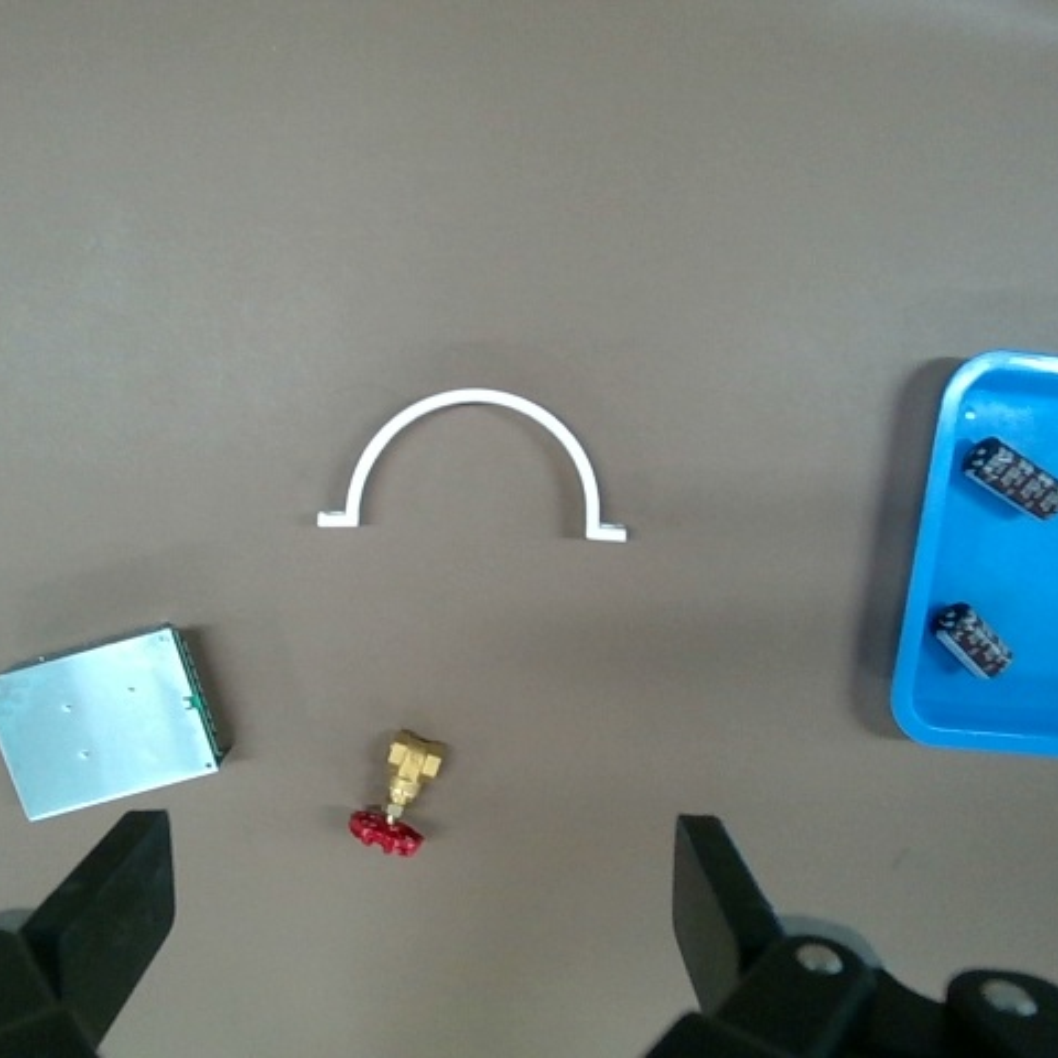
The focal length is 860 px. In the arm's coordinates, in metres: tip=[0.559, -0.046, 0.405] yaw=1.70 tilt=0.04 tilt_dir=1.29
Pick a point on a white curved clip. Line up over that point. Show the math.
White curved clip: pixel (333, 519)
Going straight down, the gripper lands at: (437, 567)
Offset right in the picture ~ -0.065 m
Offset up in the picture ~ 0.037 m
Picture right, in the arm's axes = (cos(yaw), sin(yaw)) = (cos(1.70), sin(1.70)) = (-0.129, 0.992)
Picture up, in the arm's axes = (-sin(yaw), cos(yaw)) = (-0.992, -0.129)
Move = offset right * picture right + offset up * picture up = -0.065 * (-0.129, 0.992) + 0.037 * (-0.992, -0.129) = (-0.028, -0.069) m
New position = tip + move = (0.559, -0.046) + (-0.028, -0.069) = (0.531, -0.115) m
Length of the move = sqrt((-0.028)**2 + (-0.069)**2) = 0.074 m
Lined up already (within 0.02 m)? 0.074 >= 0.02, so no
